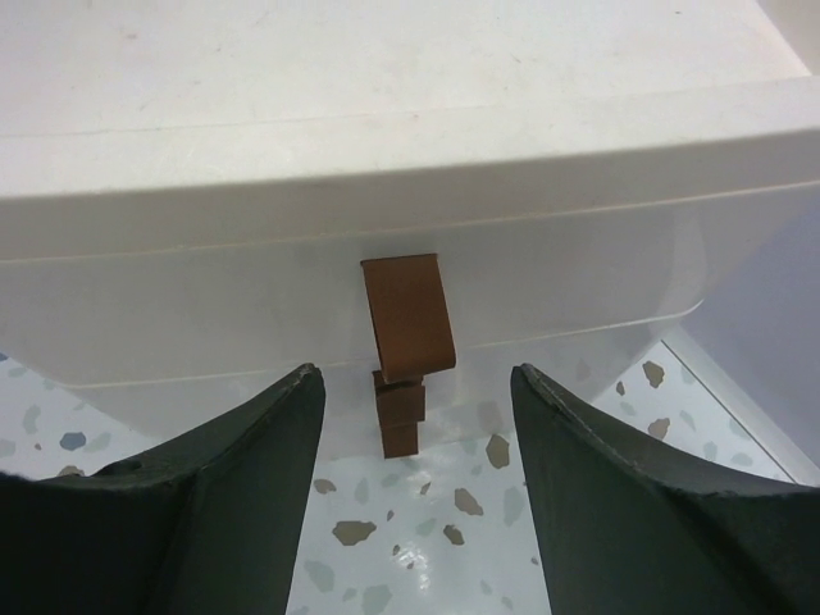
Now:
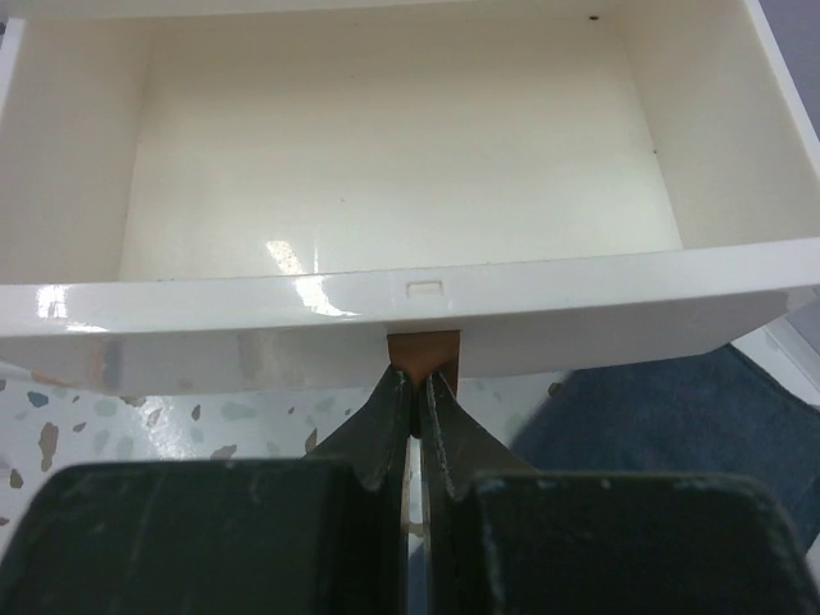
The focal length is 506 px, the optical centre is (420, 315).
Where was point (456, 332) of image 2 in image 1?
moved
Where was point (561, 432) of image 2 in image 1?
out of view
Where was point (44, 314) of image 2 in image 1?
out of view
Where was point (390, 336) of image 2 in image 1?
moved
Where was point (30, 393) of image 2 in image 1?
out of view
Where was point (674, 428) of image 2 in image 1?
out of view
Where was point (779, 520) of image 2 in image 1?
on the gripper
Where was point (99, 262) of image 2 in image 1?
out of view
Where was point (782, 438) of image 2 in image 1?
out of view
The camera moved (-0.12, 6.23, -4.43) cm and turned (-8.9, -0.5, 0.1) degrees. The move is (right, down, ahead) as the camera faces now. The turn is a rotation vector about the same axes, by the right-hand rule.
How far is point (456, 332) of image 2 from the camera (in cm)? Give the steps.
In image 1: it moved, so can't triangulate
Depth by eye ≈ 13.6 cm
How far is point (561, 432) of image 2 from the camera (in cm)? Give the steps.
In image 1: out of view, so can't triangulate
Depth by eye ≈ 33.7 cm
